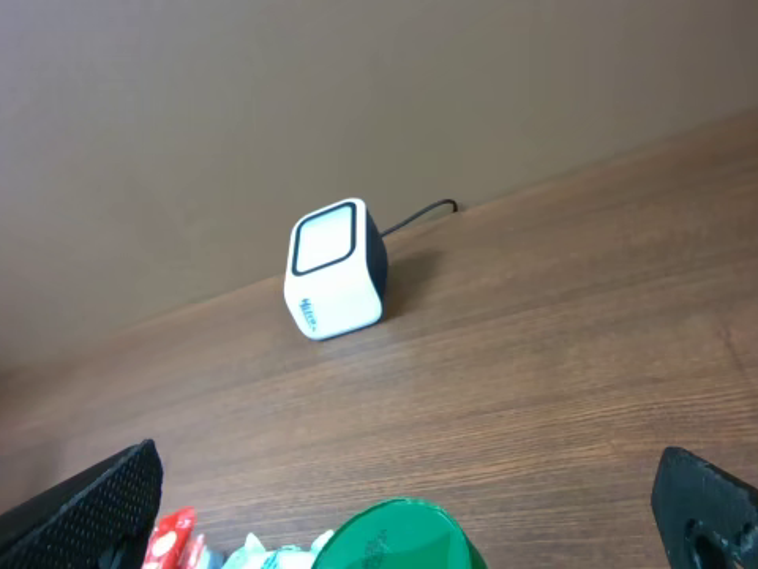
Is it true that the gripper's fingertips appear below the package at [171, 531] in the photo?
No
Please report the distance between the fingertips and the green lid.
~0.109m
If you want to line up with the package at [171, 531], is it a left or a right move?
Left
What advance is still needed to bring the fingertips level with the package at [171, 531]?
~0.142m
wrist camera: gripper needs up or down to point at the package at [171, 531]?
Down
